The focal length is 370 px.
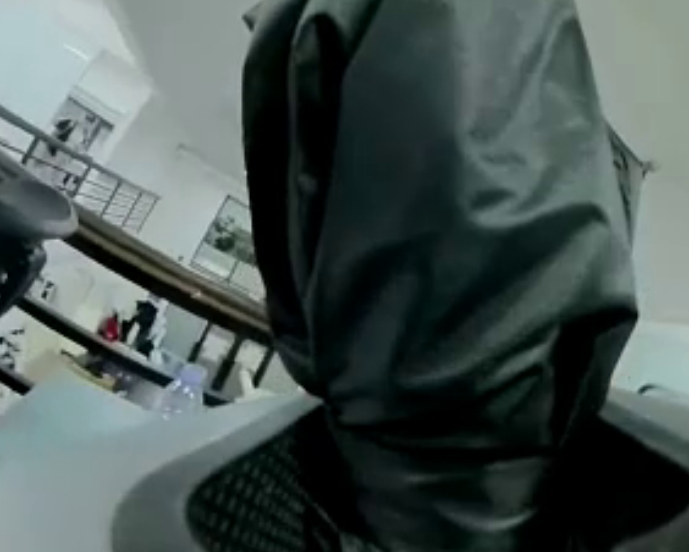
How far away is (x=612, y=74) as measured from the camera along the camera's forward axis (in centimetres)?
215.3

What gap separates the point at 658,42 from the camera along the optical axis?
1.630m

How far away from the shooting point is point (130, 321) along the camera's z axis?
7.939m

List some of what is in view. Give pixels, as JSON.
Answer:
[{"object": "folded umbrella", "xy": [443, 252]}]

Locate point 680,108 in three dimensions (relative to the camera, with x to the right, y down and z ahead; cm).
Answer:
(268.3, -131.3, 196.9)

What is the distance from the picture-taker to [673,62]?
1672 mm

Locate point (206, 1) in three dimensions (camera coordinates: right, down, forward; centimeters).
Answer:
(-156.6, -268.0, 316.8)

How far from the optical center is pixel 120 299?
7.864 metres

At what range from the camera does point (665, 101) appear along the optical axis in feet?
6.594

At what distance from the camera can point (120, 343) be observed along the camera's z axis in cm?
767.5

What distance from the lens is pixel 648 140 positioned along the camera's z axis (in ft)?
8.206

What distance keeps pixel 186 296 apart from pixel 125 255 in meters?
0.153
